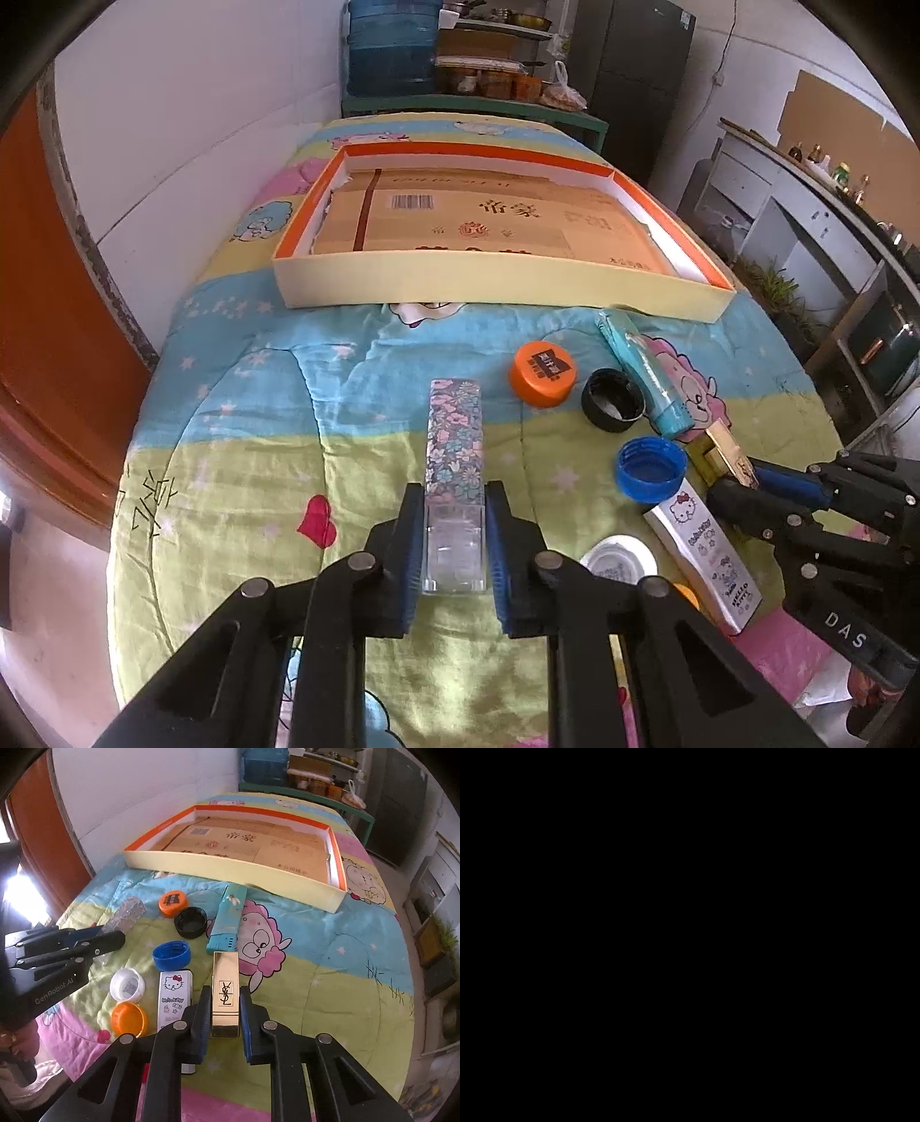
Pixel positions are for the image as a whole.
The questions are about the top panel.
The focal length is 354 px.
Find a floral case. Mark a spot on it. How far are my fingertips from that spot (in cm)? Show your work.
Where the fingertips would meet: at (454, 493), depth ≈ 13.1 cm
Floral case: at (454, 443), depth ≈ 12.2 cm
Forward = object depth - fingertip depth = 12.2 - 13.1 = -0.9 cm
Right of the fingertips ≈ 0.0 cm
Down from the fingertips ≈ -2.0 cm
Straight-line distance = √(forward² + right² + down²) = √((-0.9)² + 0.0² + (-2.0)²) = 2.2 cm
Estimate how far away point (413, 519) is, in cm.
9.7
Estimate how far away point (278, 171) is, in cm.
33.4
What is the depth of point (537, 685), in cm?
8.9
